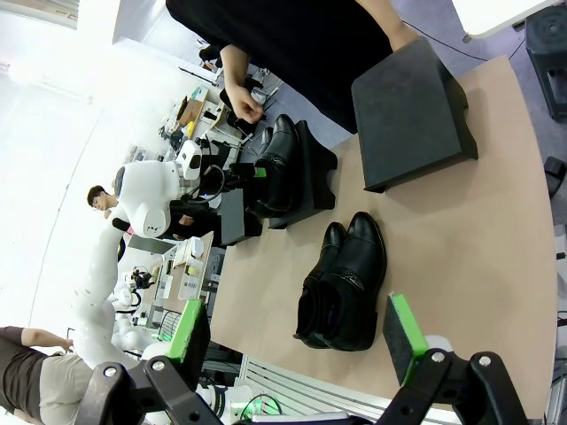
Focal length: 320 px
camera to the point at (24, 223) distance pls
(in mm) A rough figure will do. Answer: Around 3471 mm.
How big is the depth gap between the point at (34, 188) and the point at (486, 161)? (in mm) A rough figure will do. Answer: About 3178 mm further away.
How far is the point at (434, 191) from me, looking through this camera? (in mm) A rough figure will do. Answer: Close to 525 mm.
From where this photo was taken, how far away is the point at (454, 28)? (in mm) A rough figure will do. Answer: I'd estimate 1552 mm.
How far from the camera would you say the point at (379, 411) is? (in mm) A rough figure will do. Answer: 601 mm.
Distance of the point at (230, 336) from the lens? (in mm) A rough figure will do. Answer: 1042 mm from the camera.
